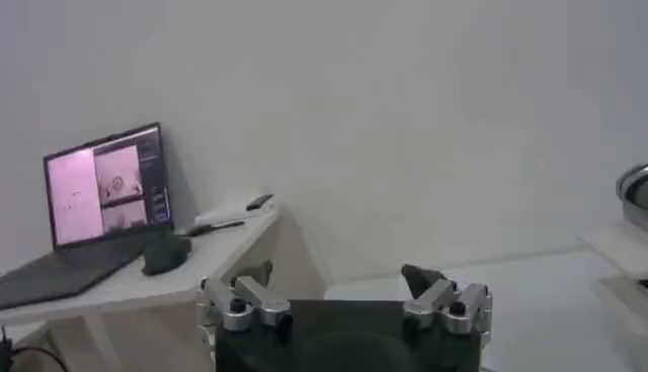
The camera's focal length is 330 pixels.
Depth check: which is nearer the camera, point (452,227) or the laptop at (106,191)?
point (452,227)
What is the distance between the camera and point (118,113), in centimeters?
81.9
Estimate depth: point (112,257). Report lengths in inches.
25.1
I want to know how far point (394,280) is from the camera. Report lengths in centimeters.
70.7
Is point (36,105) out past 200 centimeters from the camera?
nope
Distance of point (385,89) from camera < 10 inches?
nope
